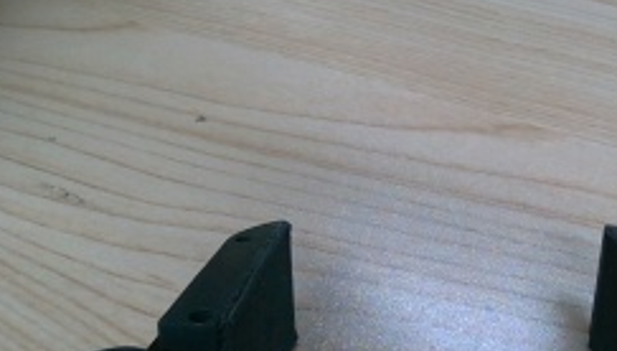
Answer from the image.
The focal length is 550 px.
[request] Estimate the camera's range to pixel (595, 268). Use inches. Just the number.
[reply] 4.2
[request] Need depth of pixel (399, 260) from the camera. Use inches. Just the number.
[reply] 4.5
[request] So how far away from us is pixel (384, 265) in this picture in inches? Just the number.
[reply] 4.4
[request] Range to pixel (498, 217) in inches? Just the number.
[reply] 4.6
